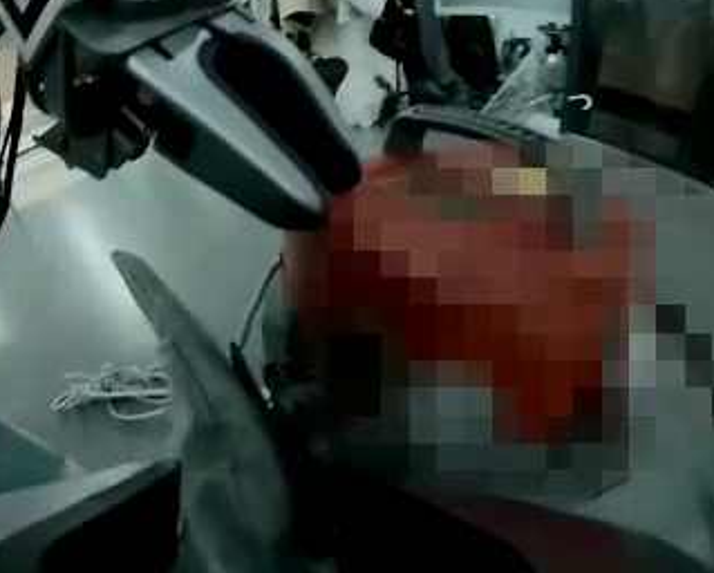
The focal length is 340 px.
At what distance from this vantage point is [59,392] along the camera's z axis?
0.457 m

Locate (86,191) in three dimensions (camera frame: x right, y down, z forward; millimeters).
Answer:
(-1225, -472, 1204)

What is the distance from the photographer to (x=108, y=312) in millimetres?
628

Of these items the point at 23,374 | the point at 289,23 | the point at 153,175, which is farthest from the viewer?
the point at 289,23

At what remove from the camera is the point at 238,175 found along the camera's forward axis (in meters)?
0.128

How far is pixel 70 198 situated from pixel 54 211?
0.425ft

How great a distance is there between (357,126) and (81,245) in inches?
62.12

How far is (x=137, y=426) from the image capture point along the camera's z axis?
0.441m

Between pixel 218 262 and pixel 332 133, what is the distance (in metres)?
0.696

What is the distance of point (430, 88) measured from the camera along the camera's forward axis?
180.1 cm

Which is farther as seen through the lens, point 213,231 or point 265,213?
point 213,231

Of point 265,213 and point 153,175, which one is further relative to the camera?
point 153,175

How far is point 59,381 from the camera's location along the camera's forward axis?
476 millimetres

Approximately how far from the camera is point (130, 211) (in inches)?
39.89

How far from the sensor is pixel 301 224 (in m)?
0.144

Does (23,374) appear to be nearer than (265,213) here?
No

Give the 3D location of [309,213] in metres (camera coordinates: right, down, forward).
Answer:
(-0.019, -0.031, 0.140)

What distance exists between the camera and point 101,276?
2.400ft

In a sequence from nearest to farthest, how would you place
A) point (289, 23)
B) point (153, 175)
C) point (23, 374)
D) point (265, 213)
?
point (265, 213) → point (23, 374) → point (153, 175) → point (289, 23)

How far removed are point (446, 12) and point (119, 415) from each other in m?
2.643

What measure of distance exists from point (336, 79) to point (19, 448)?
208.2 cm

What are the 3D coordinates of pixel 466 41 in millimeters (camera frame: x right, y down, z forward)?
(824, -1635, 2081)

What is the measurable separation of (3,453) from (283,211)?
1.281 ft
